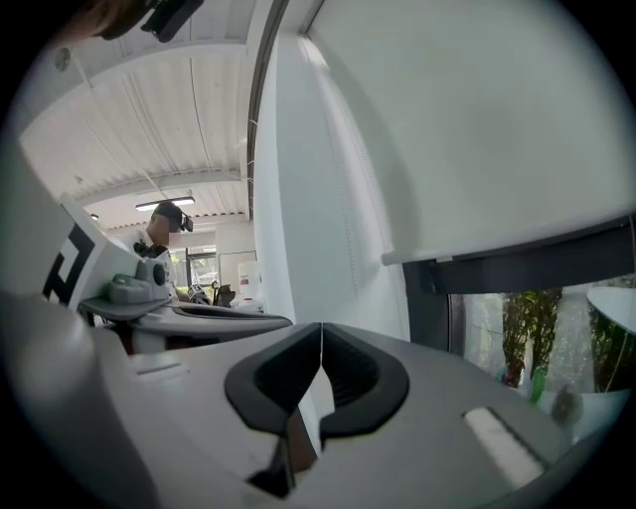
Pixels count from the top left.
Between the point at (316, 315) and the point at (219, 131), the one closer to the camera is the point at (316, 315).
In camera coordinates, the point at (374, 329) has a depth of 9 inches.
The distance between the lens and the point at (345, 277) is 9 inches.
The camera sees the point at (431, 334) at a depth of 10 inches.
